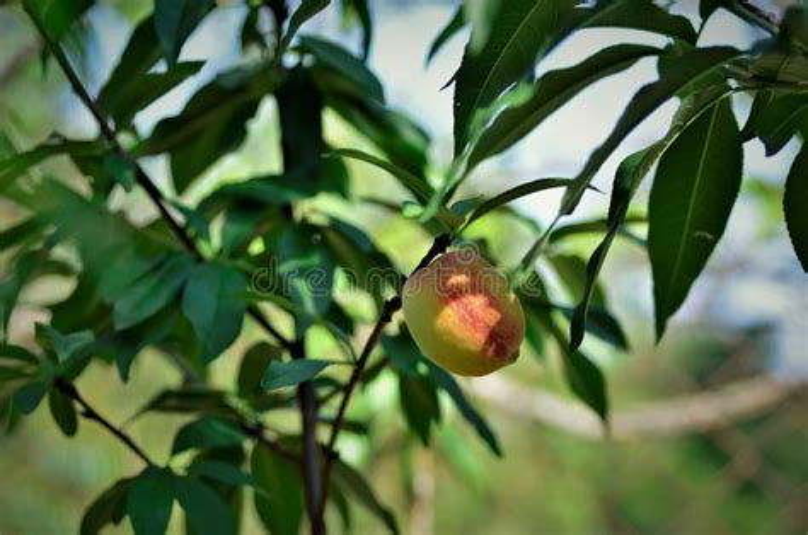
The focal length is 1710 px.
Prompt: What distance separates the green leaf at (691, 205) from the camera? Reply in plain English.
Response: Roughly 78.9 cm from the viewpoint.

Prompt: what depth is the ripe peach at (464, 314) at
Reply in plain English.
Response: About 68.8 cm from the camera.

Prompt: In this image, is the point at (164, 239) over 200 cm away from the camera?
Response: No.

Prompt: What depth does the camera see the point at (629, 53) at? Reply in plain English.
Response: Roughly 68.8 cm from the viewpoint.

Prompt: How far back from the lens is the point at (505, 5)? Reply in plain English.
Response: Maybe 70.1 cm.

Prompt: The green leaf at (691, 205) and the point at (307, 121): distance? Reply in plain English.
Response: My estimate is 24.2 cm.

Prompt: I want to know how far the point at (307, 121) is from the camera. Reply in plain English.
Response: Roughly 93.6 cm.

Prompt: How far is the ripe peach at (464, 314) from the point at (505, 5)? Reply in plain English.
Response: approx 12.8 cm

